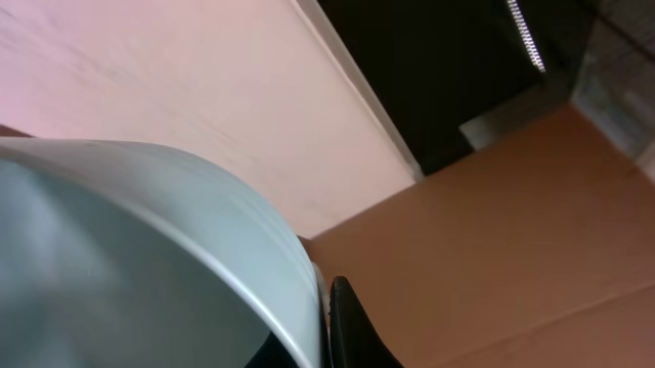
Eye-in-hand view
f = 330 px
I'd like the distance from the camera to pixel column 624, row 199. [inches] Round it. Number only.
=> 27
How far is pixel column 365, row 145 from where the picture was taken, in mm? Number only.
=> 687
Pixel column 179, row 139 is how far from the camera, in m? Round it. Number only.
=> 0.50
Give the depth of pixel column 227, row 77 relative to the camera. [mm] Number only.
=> 439
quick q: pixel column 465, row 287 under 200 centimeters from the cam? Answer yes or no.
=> yes
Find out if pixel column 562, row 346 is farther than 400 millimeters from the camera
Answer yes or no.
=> yes
